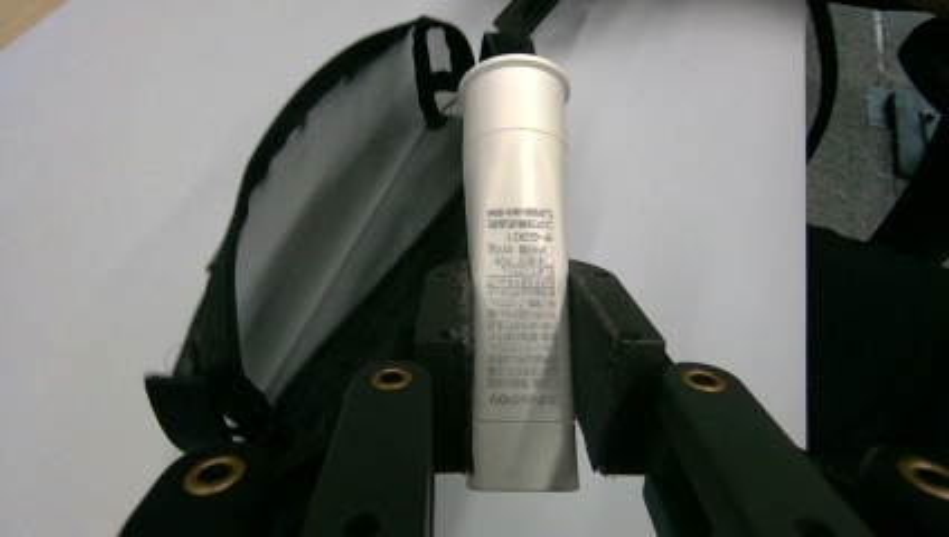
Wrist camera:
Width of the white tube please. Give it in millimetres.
The white tube: about 21 mm.
